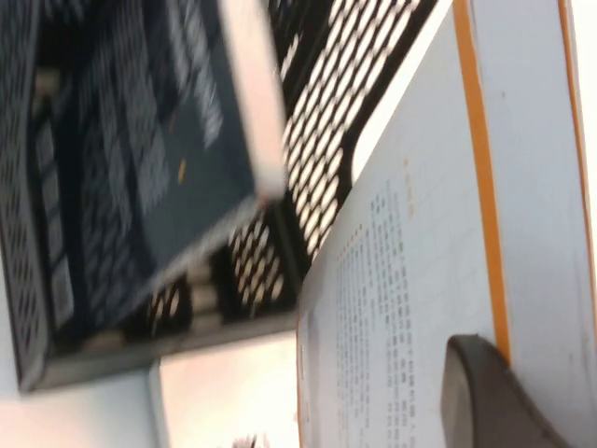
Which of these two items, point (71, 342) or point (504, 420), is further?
point (71, 342)

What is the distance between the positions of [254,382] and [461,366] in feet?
1.192

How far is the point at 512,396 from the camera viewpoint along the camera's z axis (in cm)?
8.6

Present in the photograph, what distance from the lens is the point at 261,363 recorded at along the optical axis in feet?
1.492

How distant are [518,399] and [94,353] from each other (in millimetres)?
328

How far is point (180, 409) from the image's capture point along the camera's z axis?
0.410 meters

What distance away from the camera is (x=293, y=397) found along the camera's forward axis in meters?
0.455

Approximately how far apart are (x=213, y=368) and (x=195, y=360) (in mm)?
15

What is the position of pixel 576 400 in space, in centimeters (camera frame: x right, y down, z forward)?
(4.9, 3.0, 9.9)

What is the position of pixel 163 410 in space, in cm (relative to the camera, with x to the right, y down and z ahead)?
(-9.5, 12.9, 40.9)

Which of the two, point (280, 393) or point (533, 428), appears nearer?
point (533, 428)

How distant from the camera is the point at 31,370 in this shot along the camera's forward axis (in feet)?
1.207

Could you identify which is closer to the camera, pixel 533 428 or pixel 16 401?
pixel 533 428

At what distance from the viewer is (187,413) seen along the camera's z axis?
1.345 feet

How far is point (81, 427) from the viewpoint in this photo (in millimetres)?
397

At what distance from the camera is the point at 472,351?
0.101 m

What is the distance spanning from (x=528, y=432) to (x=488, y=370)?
0.059 ft
